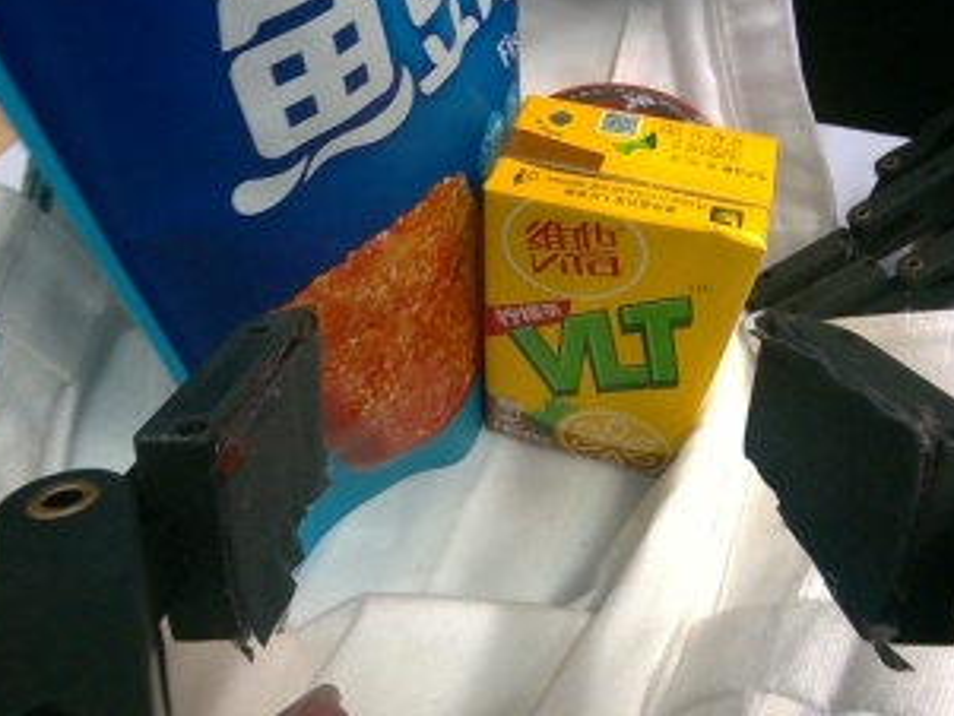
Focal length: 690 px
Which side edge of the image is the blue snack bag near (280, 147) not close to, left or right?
right
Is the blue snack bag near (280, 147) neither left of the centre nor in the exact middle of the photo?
no
